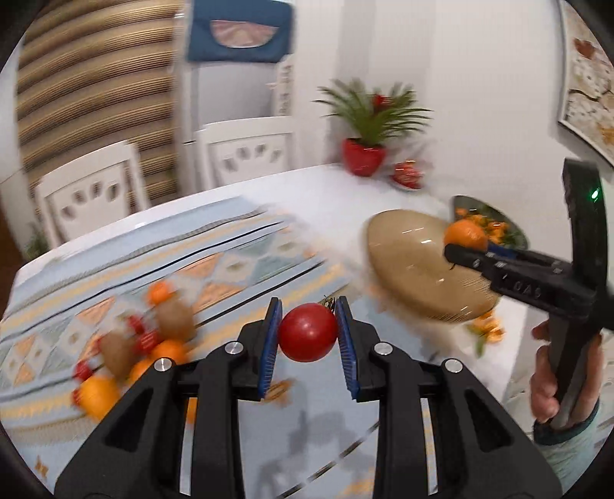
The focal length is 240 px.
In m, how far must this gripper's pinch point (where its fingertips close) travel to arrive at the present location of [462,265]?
0.133

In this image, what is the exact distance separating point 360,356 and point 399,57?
3.036 ft

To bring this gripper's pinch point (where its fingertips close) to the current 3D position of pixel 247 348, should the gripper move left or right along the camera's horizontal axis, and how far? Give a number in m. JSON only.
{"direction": "left", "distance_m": 0.022}

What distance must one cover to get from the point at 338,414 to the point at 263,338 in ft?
0.633

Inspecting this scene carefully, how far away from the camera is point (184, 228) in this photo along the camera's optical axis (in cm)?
43.4

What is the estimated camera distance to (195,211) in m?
0.498

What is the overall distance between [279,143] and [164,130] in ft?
3.832

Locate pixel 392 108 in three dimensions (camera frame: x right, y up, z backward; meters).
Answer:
(0.268, 0.433, -0.621)

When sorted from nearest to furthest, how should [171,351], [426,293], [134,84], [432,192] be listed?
1. [171,351]
2. [426,293]
3. [432,192]
4. [134,84]

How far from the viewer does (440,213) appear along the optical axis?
0.631 meters

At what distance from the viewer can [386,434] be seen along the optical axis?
0.041m

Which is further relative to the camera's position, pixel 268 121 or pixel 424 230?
pixel 268 121

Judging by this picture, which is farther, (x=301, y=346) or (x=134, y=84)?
(x=134, y=84)

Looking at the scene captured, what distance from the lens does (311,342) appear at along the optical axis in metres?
0.099

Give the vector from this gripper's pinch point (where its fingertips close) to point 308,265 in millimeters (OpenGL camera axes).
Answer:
(2, 4, -251)

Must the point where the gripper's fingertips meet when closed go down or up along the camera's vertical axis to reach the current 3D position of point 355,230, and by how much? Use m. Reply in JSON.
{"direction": "up", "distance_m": 0.068}

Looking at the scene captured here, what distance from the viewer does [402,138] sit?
2.432 ft

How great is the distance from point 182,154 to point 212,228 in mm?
921

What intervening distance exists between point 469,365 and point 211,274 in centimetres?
41.4

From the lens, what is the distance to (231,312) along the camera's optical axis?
297 millimetres

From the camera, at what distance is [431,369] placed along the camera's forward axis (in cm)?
6.6

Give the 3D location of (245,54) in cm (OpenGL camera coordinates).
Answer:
(-29.5, 91.7, -83.0)

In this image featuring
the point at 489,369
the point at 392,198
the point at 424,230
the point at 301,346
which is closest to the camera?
the point at 301,346

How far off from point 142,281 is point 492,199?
901 millimetres

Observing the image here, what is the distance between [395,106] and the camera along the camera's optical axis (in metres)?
0.628

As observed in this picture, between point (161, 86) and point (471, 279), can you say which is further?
point (161, 86)

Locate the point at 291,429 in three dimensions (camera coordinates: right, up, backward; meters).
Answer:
(-0.016, -0.186, -0.187)
